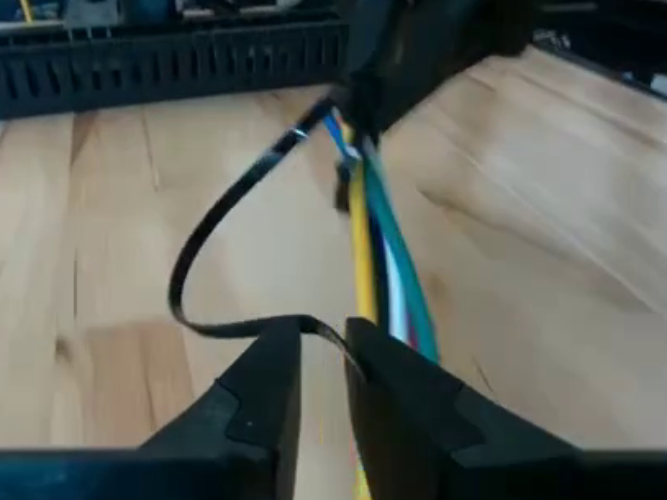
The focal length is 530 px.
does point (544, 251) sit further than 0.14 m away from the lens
yes

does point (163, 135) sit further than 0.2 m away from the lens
yes

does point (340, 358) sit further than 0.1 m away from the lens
yes

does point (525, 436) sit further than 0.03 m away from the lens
yes

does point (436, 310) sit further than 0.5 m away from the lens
no

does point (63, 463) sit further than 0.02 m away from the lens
yes

